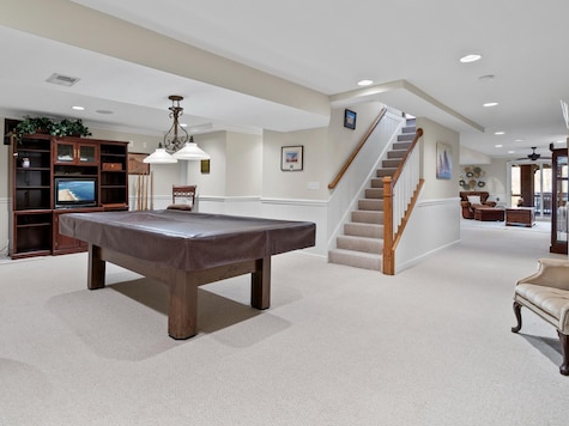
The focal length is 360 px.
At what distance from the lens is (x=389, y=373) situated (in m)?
2.21

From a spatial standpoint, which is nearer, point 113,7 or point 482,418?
point 482,418

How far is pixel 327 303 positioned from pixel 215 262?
5.09 feet

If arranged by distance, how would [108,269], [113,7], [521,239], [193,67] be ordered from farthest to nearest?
[521,239], [108,269], [193,67], [113,7]

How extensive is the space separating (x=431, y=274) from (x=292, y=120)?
2790 millimetres

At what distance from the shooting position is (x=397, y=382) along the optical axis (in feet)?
6.95

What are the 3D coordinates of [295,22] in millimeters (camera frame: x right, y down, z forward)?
(74, -1524, 2928)

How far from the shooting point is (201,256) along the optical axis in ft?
7.47

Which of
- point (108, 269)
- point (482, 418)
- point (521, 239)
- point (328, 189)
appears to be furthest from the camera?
point (521, 239)

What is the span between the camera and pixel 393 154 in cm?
734

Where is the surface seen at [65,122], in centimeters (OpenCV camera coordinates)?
(-361, -148, 566)

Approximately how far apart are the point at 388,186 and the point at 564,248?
4.26 meters

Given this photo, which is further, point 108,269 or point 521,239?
point 521,239

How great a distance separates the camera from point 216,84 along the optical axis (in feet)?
11.7

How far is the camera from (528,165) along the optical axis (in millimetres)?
13888

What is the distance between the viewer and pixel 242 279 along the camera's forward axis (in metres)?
4.34

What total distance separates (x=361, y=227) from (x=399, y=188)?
85 centimetres

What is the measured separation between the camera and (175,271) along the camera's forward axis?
2600 mm

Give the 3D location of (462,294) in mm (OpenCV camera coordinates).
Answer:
(1845, 861, 3962)

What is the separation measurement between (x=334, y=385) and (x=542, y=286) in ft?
6.01

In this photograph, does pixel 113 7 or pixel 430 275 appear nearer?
pixel 113 7

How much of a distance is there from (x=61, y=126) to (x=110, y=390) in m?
5.19

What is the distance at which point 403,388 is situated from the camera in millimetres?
2058
